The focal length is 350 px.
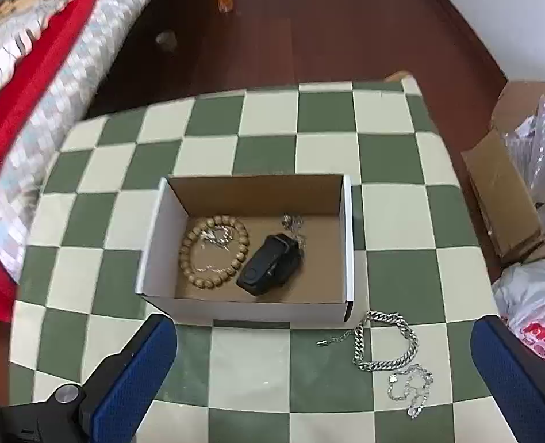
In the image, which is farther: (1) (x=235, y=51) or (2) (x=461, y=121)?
(1) (x=235, y=51)

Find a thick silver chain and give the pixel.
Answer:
(383, 343)

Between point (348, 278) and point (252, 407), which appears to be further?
point (252, 407)

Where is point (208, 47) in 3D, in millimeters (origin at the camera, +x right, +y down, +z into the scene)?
(-274, -693, 1293)

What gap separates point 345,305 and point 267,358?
9.8 centimetres

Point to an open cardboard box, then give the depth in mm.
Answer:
[349,240], 276 mm

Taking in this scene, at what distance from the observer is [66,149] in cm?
47.9

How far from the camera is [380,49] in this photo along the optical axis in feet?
3.869

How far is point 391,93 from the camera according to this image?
44.8 centimetres

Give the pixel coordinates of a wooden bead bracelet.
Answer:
[214, 251]

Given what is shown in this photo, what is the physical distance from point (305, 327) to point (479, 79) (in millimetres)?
1210

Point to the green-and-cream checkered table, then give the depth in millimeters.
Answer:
[234, 401], 291 millimeters

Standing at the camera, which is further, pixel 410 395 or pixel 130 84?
pixel 130 84

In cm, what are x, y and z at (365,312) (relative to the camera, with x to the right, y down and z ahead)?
(8.5, 8.6, 31.5)

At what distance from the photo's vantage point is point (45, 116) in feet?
1.708

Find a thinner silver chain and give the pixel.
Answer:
(410,388)

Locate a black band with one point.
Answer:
(269, 266)

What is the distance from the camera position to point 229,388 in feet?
0.976

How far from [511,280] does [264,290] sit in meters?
0.617

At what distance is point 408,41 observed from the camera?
3.932 ft

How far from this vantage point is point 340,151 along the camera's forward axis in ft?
1.339

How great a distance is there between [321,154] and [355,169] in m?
0.045

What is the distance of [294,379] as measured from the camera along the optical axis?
295 millimetres
